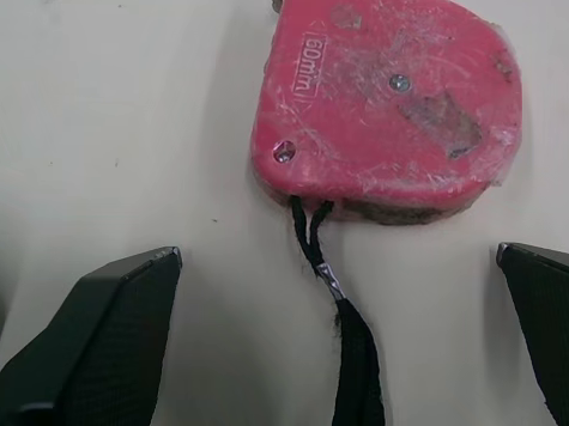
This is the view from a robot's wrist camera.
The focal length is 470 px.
depth of pixel 291,54 ... 107 mm
pixel 169,290 depth estimate ... 94 mm
distance pixel 274,281 to pixel 66,305 ... 43 mm
estimated depth of pixel 66,305 ... 70 mm
pixel 520,199 distance to camera ... 109 mm
nearest to cam (pixel 274,281|pixel 157,81) ... pixel 274,281
pixel 510,389 camera distance ... 93 mm
pixel 169,290–pixel 157,81 distance ... 58 mm
